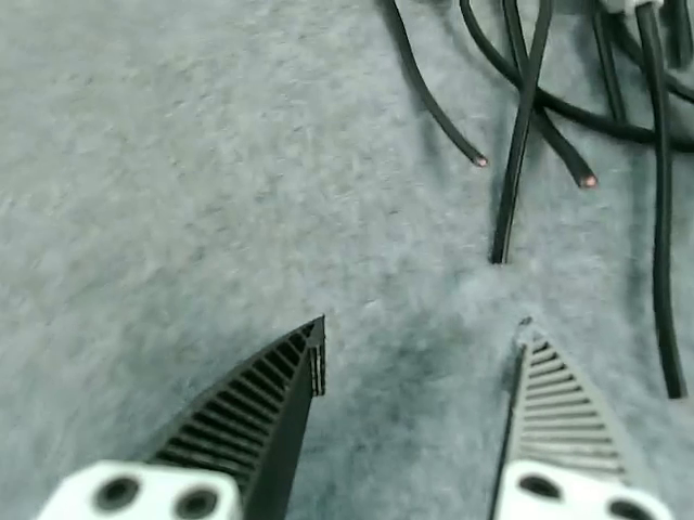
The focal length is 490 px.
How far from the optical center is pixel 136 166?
9.58 inches

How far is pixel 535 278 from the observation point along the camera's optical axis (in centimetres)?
15.8

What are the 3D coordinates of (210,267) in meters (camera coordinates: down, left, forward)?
(0.003, 0.056, 0.205)

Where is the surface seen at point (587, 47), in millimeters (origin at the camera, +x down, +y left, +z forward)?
(-79, -89, 182)

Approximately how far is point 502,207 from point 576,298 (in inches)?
1.49

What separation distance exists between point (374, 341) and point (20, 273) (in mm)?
188

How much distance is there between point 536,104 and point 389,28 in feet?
0.264

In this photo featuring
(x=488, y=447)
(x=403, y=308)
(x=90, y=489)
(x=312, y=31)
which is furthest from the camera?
(x=312, y=31)

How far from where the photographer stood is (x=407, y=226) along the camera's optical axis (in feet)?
0.592

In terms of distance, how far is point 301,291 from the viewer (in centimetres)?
18.5

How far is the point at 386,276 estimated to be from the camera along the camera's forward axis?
17.6 centimetres

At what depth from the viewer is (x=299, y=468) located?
0.161 m

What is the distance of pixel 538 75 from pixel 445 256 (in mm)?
71

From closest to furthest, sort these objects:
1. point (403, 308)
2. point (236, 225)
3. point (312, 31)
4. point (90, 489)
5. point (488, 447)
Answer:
point (90, 489), point (488, 447), point (403, 308), point (236, 225), point (312, 31)

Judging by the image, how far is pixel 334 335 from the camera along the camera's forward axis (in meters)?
0.175

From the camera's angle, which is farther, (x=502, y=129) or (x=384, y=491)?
(x=502, y=129)

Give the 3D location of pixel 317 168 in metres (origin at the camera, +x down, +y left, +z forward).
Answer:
(-0.038, 0.012, 0.204)

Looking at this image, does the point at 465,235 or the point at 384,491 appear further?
the point at 465,235

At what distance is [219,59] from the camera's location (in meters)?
0.251

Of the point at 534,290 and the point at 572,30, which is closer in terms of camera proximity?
the point at 534,290

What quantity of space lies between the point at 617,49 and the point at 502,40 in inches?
1.65

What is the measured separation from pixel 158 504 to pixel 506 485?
2.04 inches

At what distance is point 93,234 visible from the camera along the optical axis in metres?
0.236
